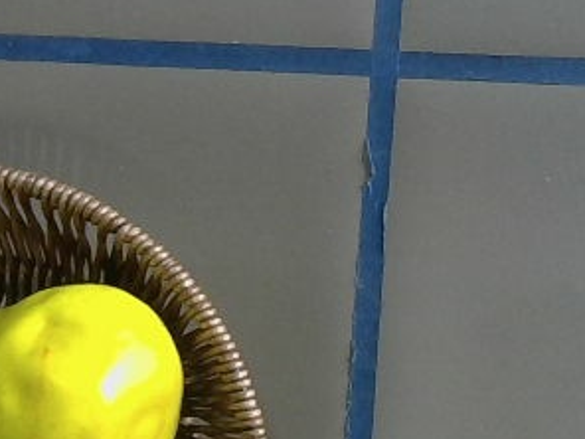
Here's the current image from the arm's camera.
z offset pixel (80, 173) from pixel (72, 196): 49 millimetres
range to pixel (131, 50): 364 millimetres
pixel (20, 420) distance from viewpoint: 279 millimetres
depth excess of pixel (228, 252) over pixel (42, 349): 71 millimetres
